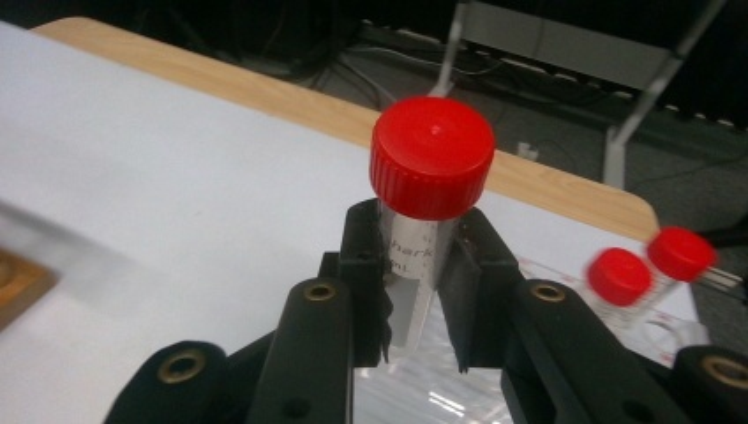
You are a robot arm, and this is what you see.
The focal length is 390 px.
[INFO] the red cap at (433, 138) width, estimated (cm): 2.0
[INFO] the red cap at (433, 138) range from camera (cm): 6.5
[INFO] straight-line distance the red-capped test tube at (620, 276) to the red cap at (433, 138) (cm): 11.4
